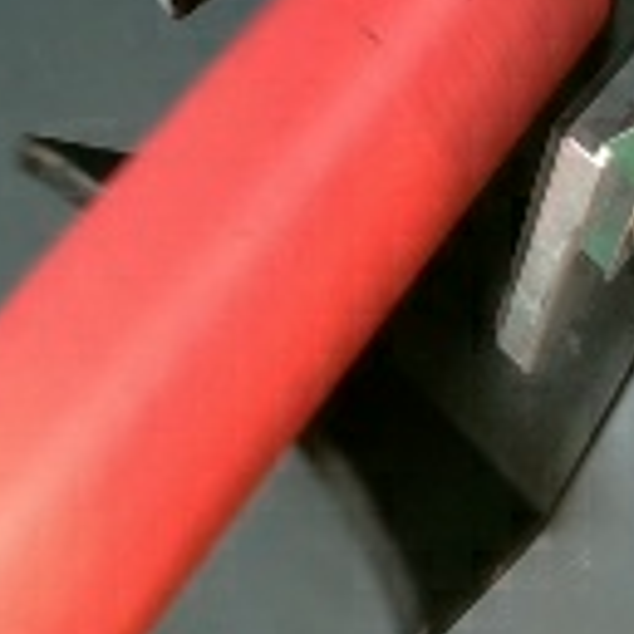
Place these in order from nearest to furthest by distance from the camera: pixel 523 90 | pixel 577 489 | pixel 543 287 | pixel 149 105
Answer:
pixel 543 287 < pixel 523 90 < pixel 577 489 < pixel 149 105

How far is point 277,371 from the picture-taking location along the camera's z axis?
5.19 inches

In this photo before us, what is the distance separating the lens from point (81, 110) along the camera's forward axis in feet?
0.885

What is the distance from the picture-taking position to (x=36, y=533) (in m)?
0.119

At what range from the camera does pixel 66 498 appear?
12.1 cm

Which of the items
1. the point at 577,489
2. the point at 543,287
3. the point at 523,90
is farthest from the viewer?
the point at 577,489

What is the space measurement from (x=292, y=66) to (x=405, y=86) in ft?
0.068

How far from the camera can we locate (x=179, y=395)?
0.126 metres

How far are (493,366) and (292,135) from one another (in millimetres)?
76

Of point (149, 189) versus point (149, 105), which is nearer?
point (149, 189)

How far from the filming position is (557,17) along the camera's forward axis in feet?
0.485

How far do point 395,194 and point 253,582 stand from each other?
0.419 feet

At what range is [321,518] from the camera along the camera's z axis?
0.221 m

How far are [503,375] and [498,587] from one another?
4.1 centimetres

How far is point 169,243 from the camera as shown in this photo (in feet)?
0.431

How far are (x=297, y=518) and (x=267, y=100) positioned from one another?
0.114 meters

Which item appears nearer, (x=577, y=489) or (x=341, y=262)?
(x=341, y=262)

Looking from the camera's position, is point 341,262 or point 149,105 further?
point 149,105

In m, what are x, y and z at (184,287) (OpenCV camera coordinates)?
(-0.022, -0.004, 0.129)

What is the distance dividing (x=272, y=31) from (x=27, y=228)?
174 millimetres

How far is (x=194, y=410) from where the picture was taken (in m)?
0.127

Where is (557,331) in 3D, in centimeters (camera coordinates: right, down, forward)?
(4.1, 0.2, 13.2)

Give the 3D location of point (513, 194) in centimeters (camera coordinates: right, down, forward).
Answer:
(4.6, -2.2, 18.2)
